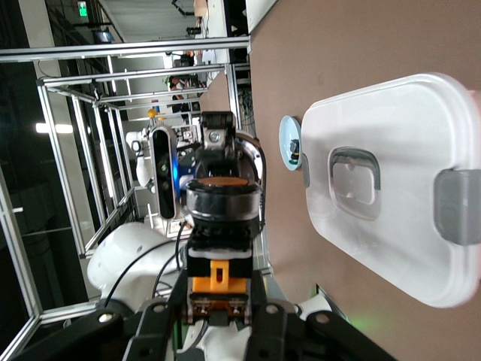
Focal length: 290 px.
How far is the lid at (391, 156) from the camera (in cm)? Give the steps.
Real size ≈ 22.9 cm
Opposite edges: (391, 81), (391, 282)
Apparent size = 282 - 81 = 201 px
Depth = focal length · real size / apparent size = 290 · 22.9 / 201 = 33.0 cm
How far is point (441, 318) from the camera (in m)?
0.464
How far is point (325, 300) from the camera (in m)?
0.874
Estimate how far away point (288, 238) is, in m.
1.198
